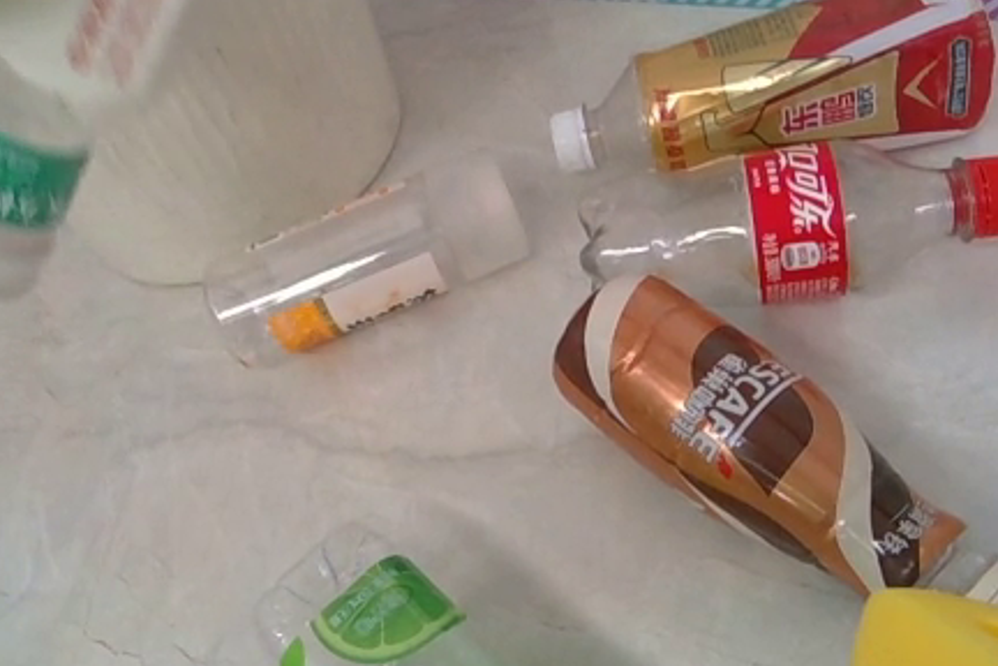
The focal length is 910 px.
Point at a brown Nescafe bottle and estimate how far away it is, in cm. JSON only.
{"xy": [673, 380], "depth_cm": 30.3}
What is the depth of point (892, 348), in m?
0.346
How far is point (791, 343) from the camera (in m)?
0.364
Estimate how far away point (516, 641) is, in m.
0.322
